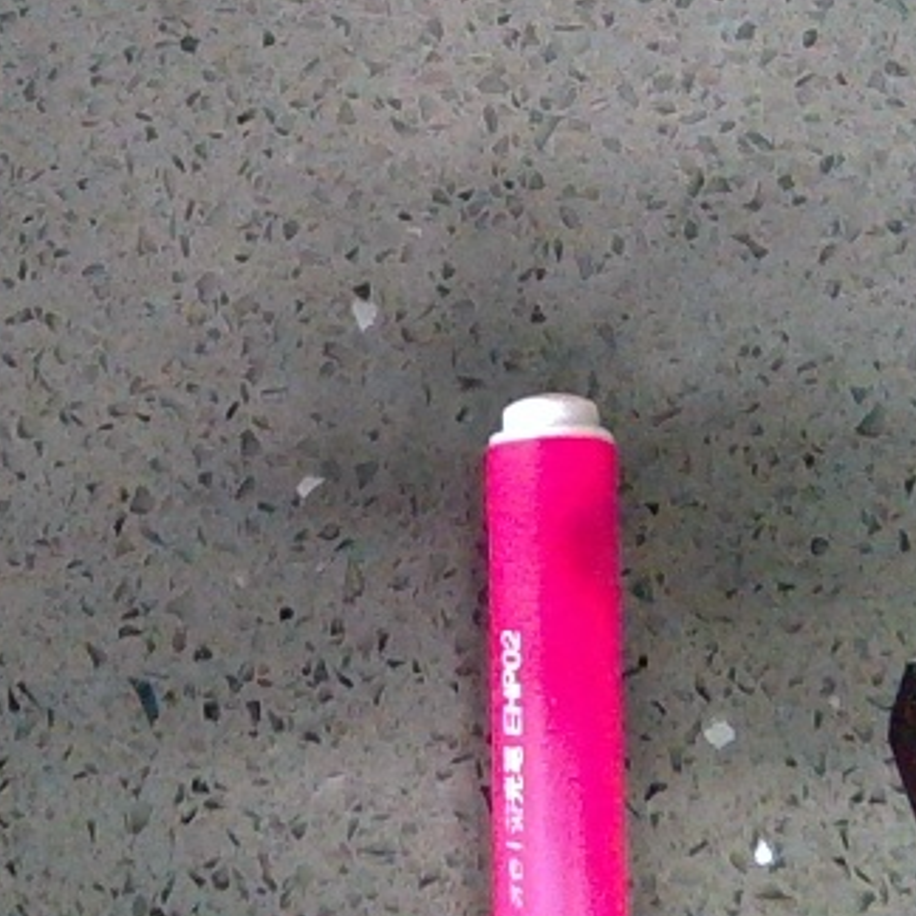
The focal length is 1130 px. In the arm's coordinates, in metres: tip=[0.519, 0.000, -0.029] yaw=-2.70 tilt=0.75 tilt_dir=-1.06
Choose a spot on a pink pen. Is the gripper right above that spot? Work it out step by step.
Pink pen: at (555, 756)
Where the gripper would land: (402, 683)
Offset right in the image: about 0.017 m
Offset up in the image: about -0.007 m
Image right, in the arm's axes = (cos(yaw), sin(yaw)) = (cos(-2.70), sin(-2.70)) = (-0.904, -0.427)
Image up, in the arm's axes = (-sin(yaw), cos(yaw)) = (0.427, -0.904)
Move = offset right * image right + offset up * image up = 0.017 * (-0.904, -0.427) + (-0.007) * (0.427, -0.904) = (-0.018, -0.001) m
New position = tip + move = (0.519, 0.000) + (-0.018, -0.001) = (0.501, -0.001) m
Length of the move = sqrt((-0.018)^2 + (-0.001)^2) = 0.018 m
Lined up (within 0.02 m)? 0.018 < 0.02, so yes
